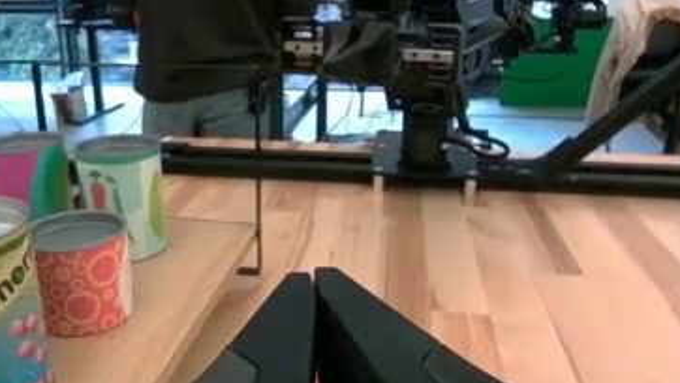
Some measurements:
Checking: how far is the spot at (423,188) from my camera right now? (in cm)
approx. 75.1 centimeters
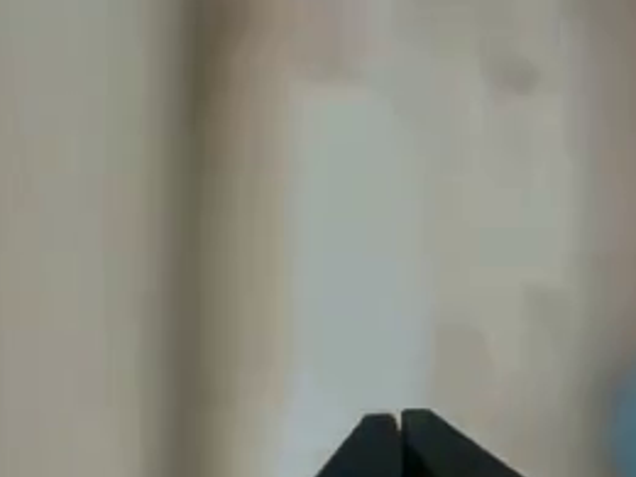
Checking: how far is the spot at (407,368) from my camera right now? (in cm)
approx. 21.4 centimeters
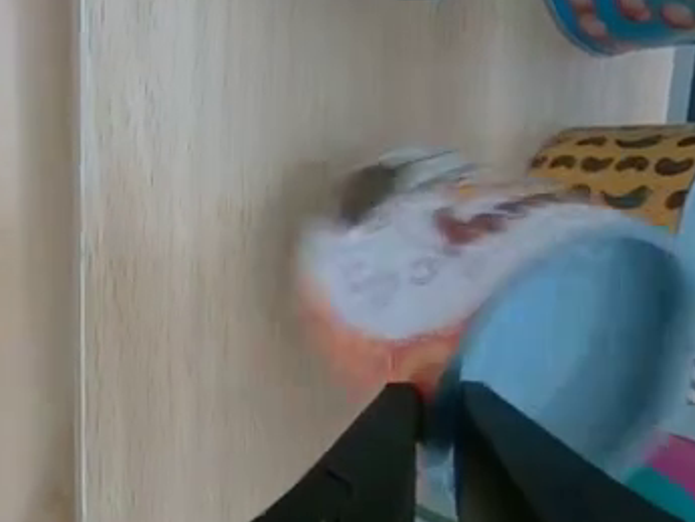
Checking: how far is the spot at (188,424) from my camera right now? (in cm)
approx. 16.1 centimeters
